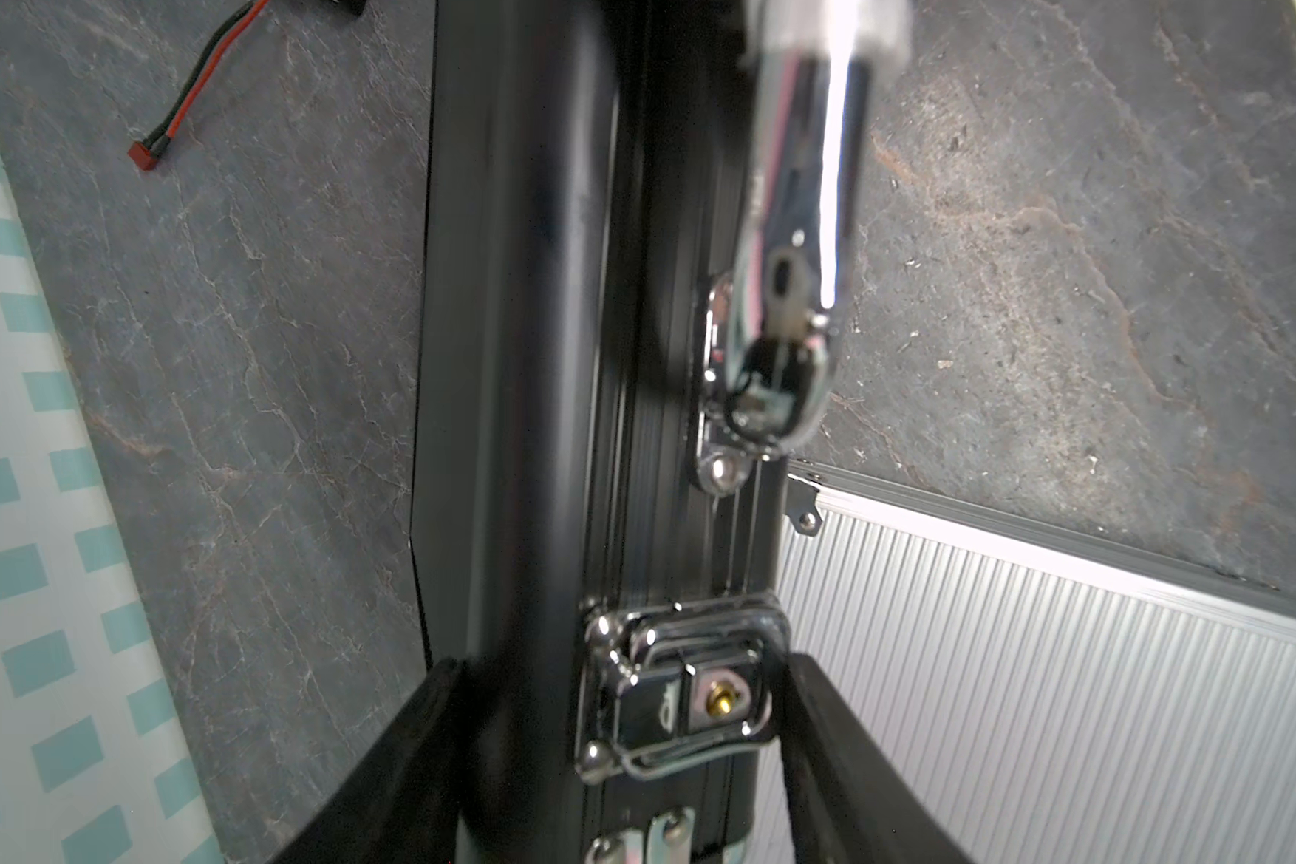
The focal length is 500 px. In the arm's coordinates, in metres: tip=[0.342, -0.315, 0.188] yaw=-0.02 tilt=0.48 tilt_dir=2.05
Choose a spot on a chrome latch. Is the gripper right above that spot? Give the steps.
Chrome latch: pixel (683, 668)
Where the gripper would land: (625, 687)
Offset right in the picture ≈ 0.014 m
Offset up in the picture ≈ 0.015 m
Picture right, in the arm's axes = (cos(yaw), sin(yaw)) = (cos(-0.02), sin(-0.02)) = (1.000, -0.020)
Picture up, in the arm's axes = (-sin(yaw), cos(yaw)) = (0.020, 1.000)
Move = offset right · picture right + offset up · picture up = 0.014 · (1.000, -0.020) + 0.015 · (0.020, 1.000) = (0.014, 0.015) m
Target = tip + move = (0.342, -0.315) + (0.014, 0.015) = (0.356, -0.300) m
Length of the move = √(0.014² + 0.015²) = 0.021 m
Lined up (within 0.02 m)? 0.021 ≥ 0.02, so no
